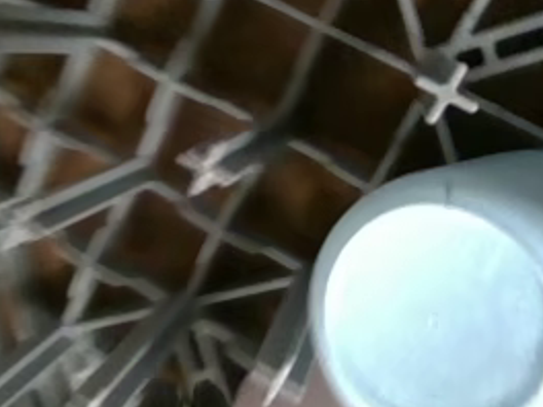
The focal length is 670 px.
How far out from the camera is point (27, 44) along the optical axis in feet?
0.785

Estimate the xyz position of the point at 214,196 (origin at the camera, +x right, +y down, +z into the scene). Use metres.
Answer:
(-0.021, -0.003, 0.244)

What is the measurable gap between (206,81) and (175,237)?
0.060 metres

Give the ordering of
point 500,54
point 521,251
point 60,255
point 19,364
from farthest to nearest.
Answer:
1. point 60,255
2. point 19,364
3. point 500,54
4. point 521,251

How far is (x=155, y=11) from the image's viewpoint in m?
0.237

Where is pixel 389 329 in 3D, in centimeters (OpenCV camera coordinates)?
(2.3, 2.5, 13.9)

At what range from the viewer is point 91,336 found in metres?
0.262

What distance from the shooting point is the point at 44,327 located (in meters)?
0.276

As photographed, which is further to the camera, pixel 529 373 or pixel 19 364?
pixel 19 364

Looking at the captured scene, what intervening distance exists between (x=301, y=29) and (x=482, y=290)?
0.410ft

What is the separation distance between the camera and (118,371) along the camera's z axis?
0.214m

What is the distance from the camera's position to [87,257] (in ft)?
0.853

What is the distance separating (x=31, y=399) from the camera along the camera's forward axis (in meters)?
0.278

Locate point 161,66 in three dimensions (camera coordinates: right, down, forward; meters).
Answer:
(-0.041, -0.050, 0.239)

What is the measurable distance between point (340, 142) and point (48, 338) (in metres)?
0.132

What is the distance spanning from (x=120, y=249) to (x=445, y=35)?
0.140 meters

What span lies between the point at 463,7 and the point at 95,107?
0.134 metres

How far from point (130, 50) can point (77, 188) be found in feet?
0.189

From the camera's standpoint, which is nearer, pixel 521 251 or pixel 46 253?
pixel 521 251

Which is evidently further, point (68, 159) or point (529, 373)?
point (68, 159)

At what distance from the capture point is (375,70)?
0.746 ft

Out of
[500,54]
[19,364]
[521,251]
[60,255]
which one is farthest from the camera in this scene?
[60,255]

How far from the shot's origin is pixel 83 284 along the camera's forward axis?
260 mm
